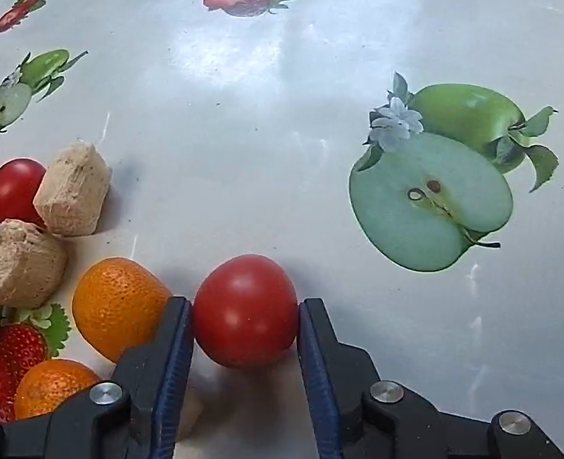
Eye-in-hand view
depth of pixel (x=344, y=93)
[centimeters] Pixel (x=344, y=93) is at a depth of 18.3 cm.
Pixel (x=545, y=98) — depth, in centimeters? Along the camera's viewing axis, pixel (x=545, y=98) is 16.1 cm out.
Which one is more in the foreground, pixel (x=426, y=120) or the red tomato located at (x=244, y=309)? For pixel (x=426, y=120) versus the red tomato located at (x=244, y=309), closer to the camera is the red tomato located at (x=244, y=309).
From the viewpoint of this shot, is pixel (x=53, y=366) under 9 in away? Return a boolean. true
